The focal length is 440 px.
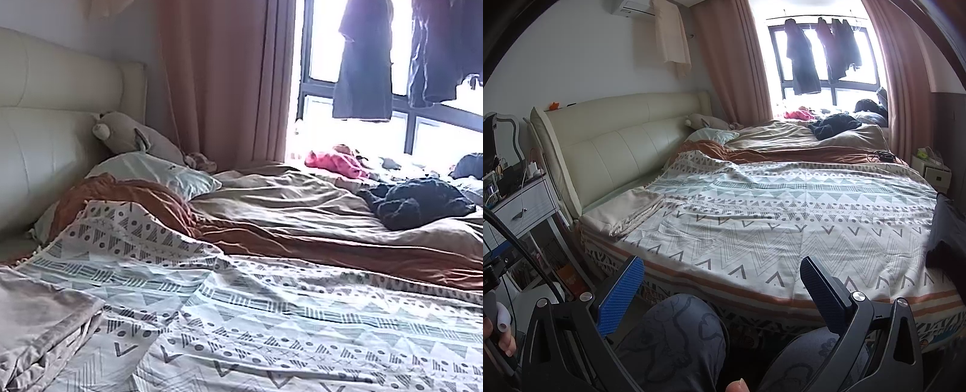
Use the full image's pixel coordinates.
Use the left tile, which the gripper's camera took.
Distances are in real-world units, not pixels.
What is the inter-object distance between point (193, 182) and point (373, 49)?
138.8cm

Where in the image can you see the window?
(402, 32)

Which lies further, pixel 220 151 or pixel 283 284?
pixel 220 151

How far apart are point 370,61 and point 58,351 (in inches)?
85.32

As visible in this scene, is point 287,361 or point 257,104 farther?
point 257,104

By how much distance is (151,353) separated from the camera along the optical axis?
57.0cm

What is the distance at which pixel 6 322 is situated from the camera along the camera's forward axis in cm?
56.8

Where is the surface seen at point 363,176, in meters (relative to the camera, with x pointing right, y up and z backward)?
(0.597, 0.117, -2.124)

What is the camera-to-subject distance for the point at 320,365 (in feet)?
2.062

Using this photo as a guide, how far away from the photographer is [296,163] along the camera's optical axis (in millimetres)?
2107

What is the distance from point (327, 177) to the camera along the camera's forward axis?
1994 mm

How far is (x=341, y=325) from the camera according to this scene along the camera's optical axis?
31.98 inches

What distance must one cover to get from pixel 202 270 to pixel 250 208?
567 mm

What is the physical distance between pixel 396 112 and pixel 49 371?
264.9 centimetres

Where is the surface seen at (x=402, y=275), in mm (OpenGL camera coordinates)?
(465, -206, -1193)

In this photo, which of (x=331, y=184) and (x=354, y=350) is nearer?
(x=354, y=350)

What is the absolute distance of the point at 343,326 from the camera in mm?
804

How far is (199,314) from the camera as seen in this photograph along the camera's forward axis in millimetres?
763
